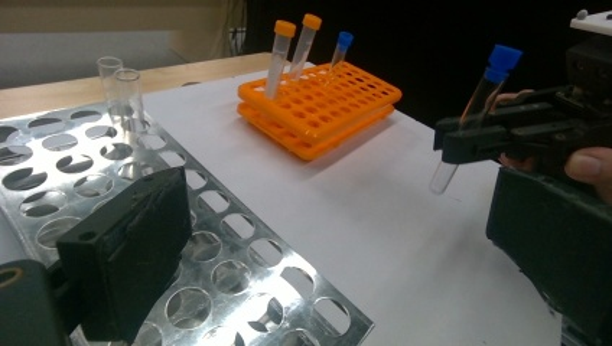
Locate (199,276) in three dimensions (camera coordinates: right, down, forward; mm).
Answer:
(-51, 50, 150)

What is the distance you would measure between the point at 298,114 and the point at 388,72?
90.4 cm

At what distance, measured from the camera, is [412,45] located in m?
1.05

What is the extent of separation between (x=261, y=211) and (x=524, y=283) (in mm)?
265

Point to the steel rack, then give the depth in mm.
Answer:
(217, 238), 170 mm

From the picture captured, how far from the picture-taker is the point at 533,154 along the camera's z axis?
0.20 metres

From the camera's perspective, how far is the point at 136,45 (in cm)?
208.7

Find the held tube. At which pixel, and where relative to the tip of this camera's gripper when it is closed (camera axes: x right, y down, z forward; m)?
(468, 123), offset (0.105, -0.037, 0.109)

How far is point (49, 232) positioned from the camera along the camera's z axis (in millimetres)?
148

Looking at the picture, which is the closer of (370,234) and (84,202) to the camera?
(84,202)

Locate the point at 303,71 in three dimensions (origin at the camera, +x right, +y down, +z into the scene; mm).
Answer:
(-3, -149, 456)

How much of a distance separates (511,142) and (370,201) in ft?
0.52

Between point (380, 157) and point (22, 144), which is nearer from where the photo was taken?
point (22, 144)

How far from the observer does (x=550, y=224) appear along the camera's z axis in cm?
7.3

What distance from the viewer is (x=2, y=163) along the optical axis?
0.564ft

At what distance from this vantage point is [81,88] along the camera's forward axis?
1.336 ft

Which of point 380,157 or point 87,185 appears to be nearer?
point 87,185

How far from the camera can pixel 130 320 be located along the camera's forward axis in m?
0.07

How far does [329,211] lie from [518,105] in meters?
0.19
